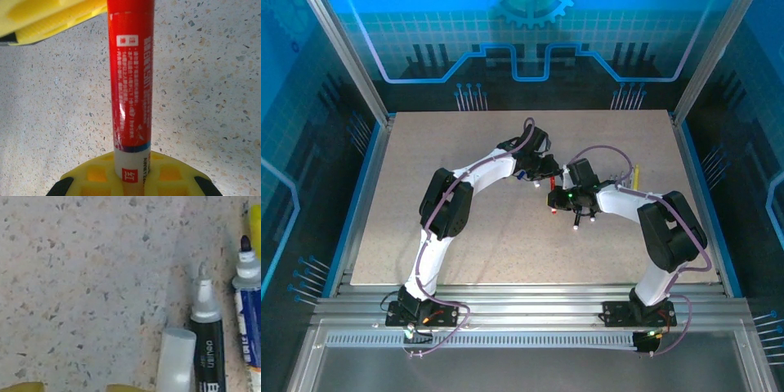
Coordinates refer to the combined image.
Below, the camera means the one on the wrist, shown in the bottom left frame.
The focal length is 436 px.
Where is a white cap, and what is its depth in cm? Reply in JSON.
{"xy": [176, 364], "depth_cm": 19.2}
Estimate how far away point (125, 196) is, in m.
0.180
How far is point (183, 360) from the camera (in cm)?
19.2
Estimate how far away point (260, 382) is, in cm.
23.4
